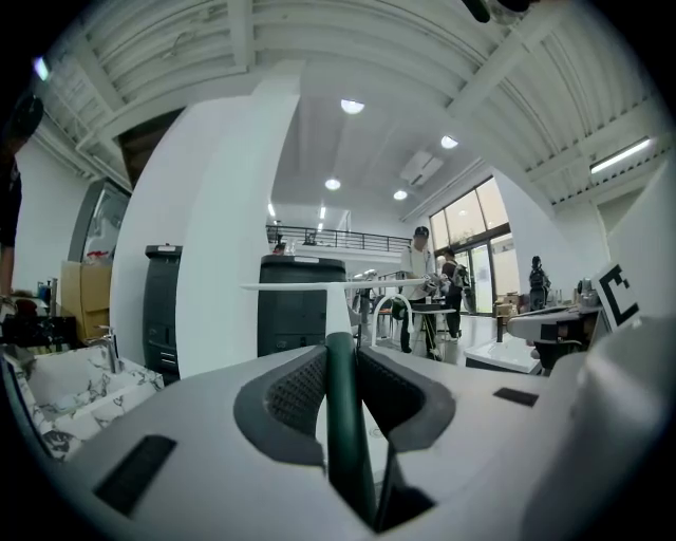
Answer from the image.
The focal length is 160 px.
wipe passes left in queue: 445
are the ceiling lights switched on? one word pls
Yes
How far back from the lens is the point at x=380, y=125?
~11.0 ft.
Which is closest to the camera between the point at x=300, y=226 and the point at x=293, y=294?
The point at x=293, y=294.
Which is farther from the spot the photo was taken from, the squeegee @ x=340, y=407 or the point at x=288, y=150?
The point at x=288, y=150.
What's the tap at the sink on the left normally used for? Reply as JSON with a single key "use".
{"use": "running water into the sink"}
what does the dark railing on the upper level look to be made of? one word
Metal
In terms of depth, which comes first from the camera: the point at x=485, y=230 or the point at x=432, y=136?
The point at x=432, y=136.
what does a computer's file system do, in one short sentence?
It organises how files are stored and found on a drive.
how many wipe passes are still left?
445 wipe passes
